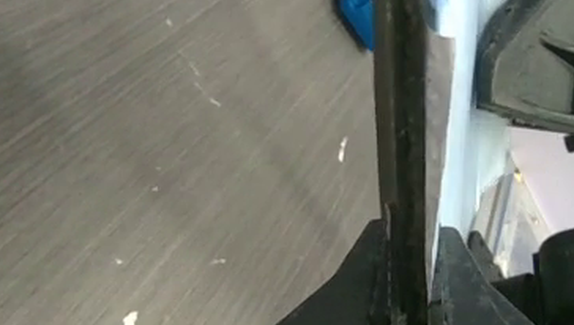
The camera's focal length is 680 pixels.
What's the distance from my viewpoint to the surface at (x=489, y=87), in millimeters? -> 170
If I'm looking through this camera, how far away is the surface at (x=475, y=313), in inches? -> 3.5
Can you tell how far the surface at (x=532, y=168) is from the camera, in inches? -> 32.1
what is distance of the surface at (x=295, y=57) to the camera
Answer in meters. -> 0.497
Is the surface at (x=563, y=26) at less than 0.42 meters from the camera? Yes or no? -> Yes.
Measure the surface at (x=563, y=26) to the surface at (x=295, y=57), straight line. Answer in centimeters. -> 30.3
